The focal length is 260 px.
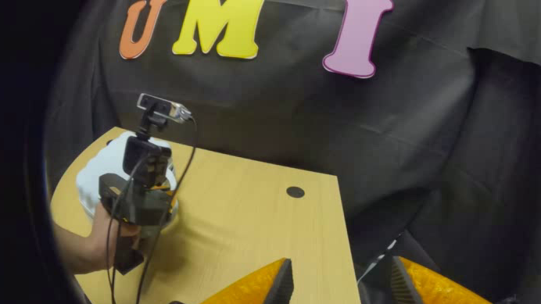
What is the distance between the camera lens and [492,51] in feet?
1.639

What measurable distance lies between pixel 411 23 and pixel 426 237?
2.741 ft

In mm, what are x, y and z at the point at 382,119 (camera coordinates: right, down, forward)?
(332, -113, 686)

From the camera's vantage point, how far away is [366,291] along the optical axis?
0.903 meters

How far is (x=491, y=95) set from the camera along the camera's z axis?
51.6 centimetres

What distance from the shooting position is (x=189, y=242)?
461 mm

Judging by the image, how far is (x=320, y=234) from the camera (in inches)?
20.19

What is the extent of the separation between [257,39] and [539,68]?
0.846 m

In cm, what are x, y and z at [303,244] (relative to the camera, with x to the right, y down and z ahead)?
(6.0, 21.9, 48.1)

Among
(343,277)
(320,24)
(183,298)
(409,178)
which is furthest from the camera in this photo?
(409,178)

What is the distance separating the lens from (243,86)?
74.2cm

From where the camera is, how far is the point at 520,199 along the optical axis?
0.384 meters

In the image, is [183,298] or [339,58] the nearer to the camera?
[183,298]

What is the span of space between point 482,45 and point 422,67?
257 mm

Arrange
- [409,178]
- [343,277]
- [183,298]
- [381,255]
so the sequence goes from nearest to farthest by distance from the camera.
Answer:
[183,298] < [343,277] < [409,178] < [381,255]

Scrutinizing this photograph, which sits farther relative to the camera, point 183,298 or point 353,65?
point 353,65

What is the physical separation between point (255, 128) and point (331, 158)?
26.5 centimetres

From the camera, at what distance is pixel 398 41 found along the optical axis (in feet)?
1.934

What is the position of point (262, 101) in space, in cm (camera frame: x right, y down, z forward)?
(-3.0, -17.1, 74.6)

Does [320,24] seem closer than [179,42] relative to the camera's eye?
Yes

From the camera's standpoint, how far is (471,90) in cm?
58.2

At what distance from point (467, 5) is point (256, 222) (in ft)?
3.265

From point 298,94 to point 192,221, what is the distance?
0.484 m
